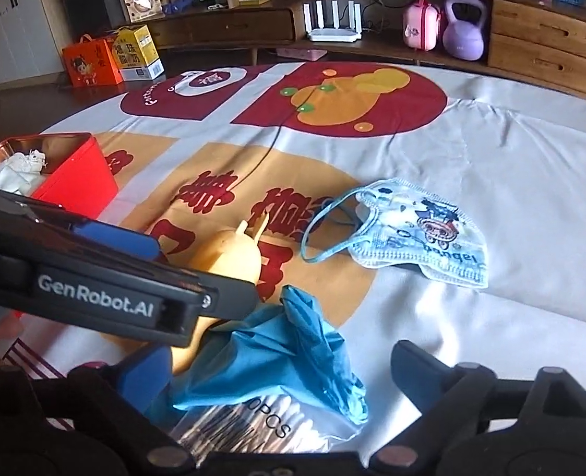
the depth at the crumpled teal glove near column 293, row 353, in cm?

18.0 centimetres

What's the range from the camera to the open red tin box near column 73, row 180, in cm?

28.4 centimetres

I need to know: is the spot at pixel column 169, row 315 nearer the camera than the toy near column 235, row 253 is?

yes

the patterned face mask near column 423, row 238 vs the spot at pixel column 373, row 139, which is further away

the spot at pixel column 373, row 139

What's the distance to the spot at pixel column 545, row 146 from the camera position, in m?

0.327 metres

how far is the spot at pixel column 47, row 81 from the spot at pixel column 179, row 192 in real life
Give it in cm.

309.5 centimetres

